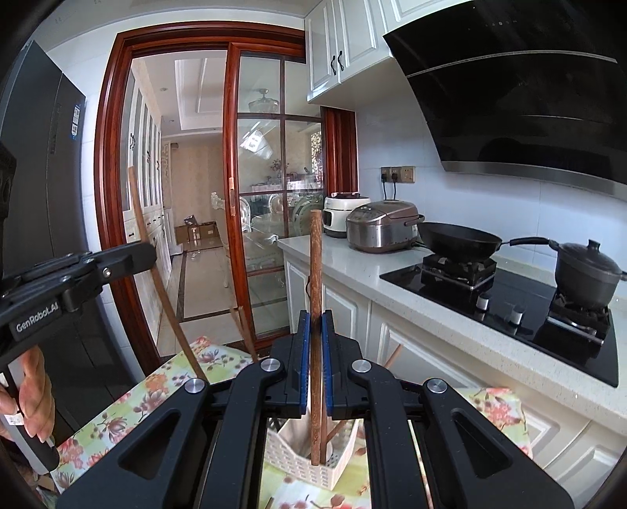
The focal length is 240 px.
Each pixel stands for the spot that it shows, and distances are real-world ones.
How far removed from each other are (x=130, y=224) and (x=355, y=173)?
165.1 cm

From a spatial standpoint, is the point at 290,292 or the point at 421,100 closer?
the point at 421,100

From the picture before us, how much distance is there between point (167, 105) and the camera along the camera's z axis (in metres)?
2.44

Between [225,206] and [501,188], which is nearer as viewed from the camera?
[501,188]

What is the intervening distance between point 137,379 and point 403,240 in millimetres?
1777

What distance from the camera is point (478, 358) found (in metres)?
0.40

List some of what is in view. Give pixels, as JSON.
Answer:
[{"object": "floral table", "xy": [117, 415]}]

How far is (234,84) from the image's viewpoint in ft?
3.61

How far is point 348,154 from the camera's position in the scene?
152.7 centimetres

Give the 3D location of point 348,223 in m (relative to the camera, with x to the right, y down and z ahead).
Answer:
(0.149, -0.160, 1.077)

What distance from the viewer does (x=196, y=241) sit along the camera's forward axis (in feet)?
16.83

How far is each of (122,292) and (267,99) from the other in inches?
57.96

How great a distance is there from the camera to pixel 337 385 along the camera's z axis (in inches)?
2.88

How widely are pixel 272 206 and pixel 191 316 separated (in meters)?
1.43

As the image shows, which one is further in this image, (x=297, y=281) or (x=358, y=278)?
(x=297, y=281)

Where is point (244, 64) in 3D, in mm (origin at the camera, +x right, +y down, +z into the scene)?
(-453, -1249, 1128)

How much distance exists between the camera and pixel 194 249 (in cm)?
458.3

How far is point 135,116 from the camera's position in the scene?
4.344ft
